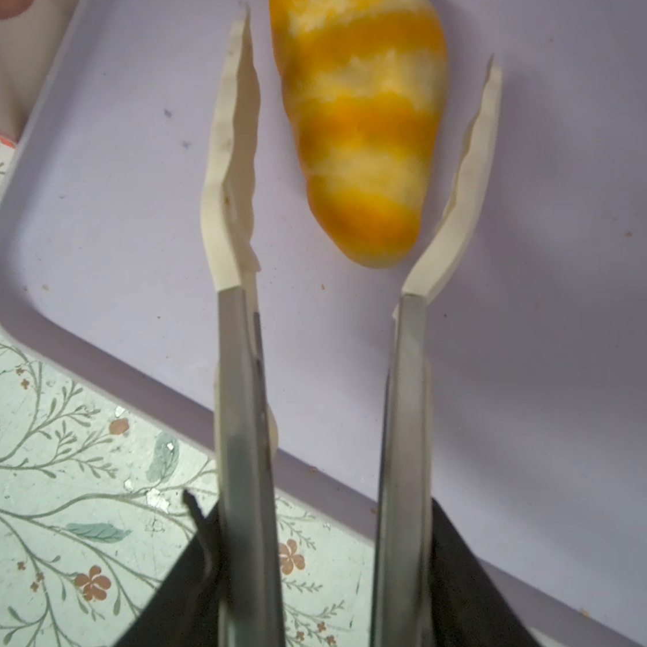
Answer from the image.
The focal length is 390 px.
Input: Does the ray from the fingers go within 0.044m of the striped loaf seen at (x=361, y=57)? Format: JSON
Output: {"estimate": false}
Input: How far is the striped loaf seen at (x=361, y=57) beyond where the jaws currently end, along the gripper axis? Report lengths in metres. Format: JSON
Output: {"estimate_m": 0.08}
